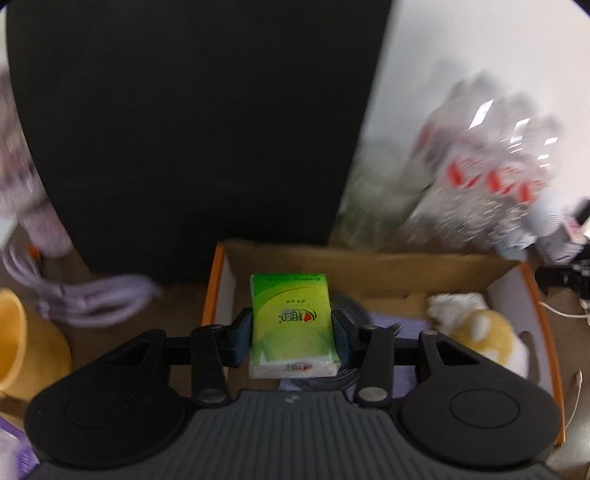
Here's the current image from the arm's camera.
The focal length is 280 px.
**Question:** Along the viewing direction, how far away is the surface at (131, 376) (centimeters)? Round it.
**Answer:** About 6cm

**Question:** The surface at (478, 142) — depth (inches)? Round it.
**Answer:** About 9in

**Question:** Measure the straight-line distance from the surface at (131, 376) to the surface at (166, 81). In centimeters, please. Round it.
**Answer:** About 15cm

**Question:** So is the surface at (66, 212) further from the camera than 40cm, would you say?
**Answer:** No

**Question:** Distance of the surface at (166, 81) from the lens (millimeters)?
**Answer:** About 123mm

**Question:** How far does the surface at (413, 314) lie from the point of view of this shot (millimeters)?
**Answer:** About 271mm

